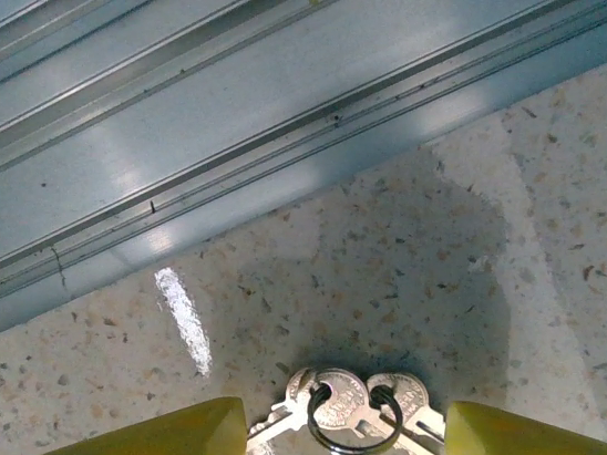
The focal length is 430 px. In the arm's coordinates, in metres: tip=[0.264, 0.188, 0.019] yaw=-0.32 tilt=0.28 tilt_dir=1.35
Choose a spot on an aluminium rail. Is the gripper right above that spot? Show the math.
Aluminium rail: at (205, 111)
Going straight down, the gripper lands at: (344, 408)
Gap right in the picture: about -0.035 m
Gap up in the picture: about 0.068 m
Picture right, in the arm's axes = (cos(yaw), sin(yaw)) = (cos(-0.32), sin(-0.32)) = (0.949, -0.315)
Picture up, in the arm's axes = (-sin(yaw), cos(yaw)) = (0.315, 0.949)
Move = gap right * picture right + gap up * picture up = -0.035 * (0.949, -0.315) + 0.068 * (0.315, 0.949) = (-0.012, 0.076) m
New position = tip + move = (0.264, 0.188) + (-0.012, 0.076) = (0.252, 0.264) m
Length of the move = sqrt((-0.012)^2 + 0.076^2) = 0.077 m
Lined up (within 0.02 m)? 0.077 >= 0.02, so no
